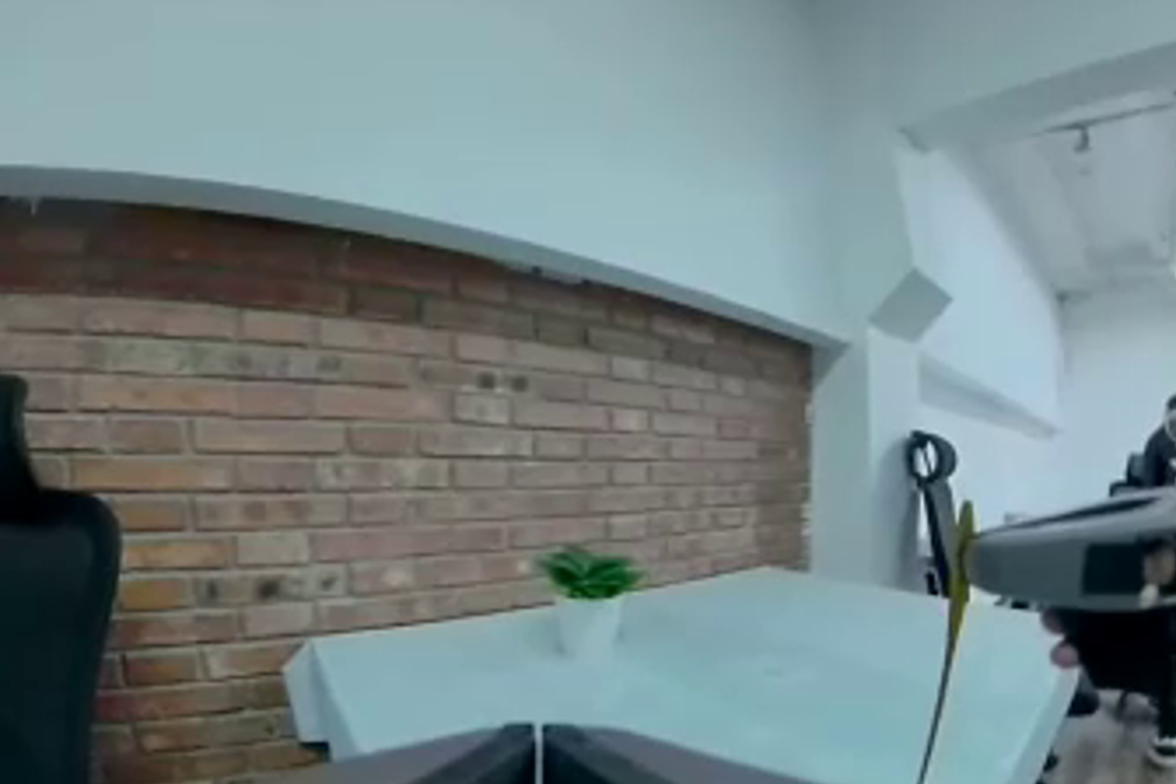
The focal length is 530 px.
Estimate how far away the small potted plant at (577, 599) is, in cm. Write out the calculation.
Physical size ≈ 13.8 cm
Edges: (560, 639), (596, 556)
Size in the image = √((596 − 560)² + (639 − 556)²) = 90 px
Depth = focal length × physical size ÷ size in the image = 530 × 13.8 ÷ 90 = 81.3 cm
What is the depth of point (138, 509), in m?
0.655
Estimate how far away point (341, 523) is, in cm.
82.2
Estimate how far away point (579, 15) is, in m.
0.916
